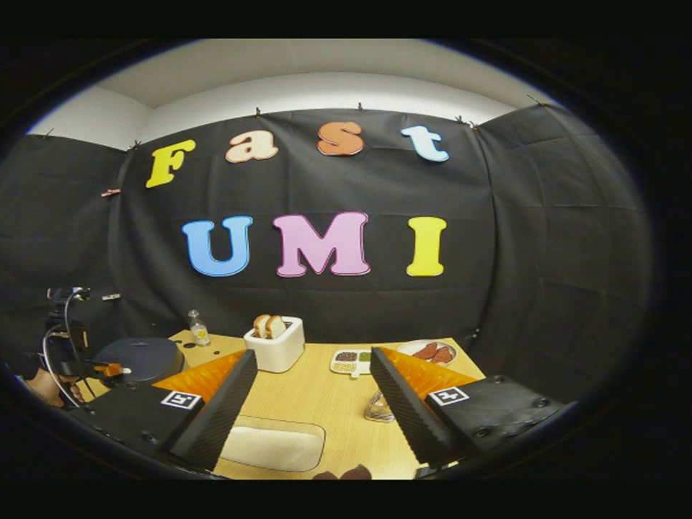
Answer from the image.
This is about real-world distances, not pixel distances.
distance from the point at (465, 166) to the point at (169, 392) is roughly 1120 mm
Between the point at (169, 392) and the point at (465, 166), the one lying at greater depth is the point at (465, 166).
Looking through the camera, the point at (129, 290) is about 619 mm away.
